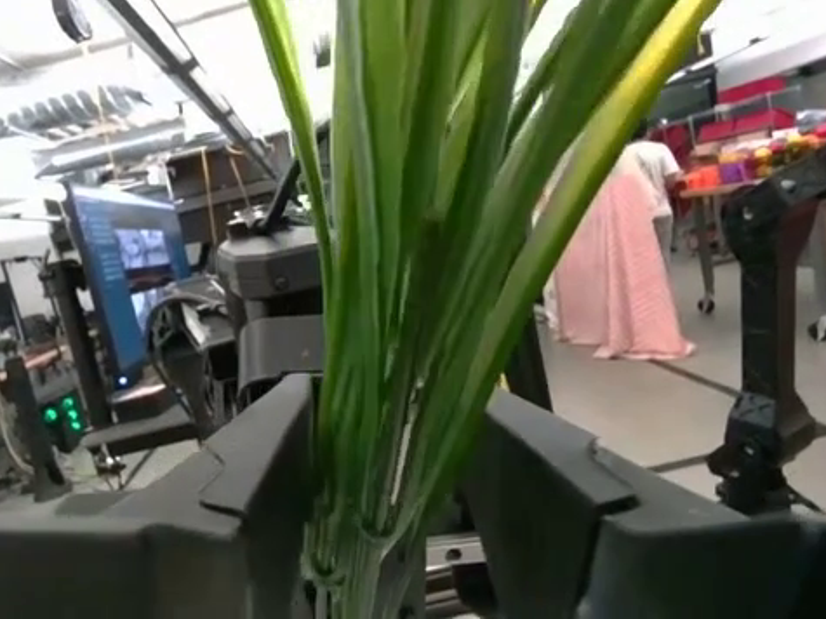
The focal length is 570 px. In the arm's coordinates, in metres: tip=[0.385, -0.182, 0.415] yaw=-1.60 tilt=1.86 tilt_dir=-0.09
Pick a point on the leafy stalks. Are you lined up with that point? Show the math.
Leafy stalks: at (369, 254)
Spot straight below the gripper: (412, 539)
Gap right in the picture ≈ 0.003 m
Gap up in the picture ≈ -0.019 m (measured parallel to the ground, though from here the point appears above the landing spot)
Picture right, in the arm's axes = (cos(yaw), sin(yaw)) = (cos(-1.60), sin(-1.60)) = (-0.029, -1.000)
Picture up, in the arm's axes = (-sin(yaw), cos(yaw)) = (1.000, -0.029)
Move = gap right × picture right + gap up × picture up = 0.003 × (-0.029, -1.000) + (-0.019) × (1.000, -0.029) = (-0.019, -0.002) m
Target = tip + move = (0.385, -0.182) + (-0.019, -0.002) = (0.366, -0.184) m
Length of the move = √((-0.019)² + (-0.002)²) = 0.019 m
Lined up (within 0.02 m)? 0.019 < 0.02, so yes
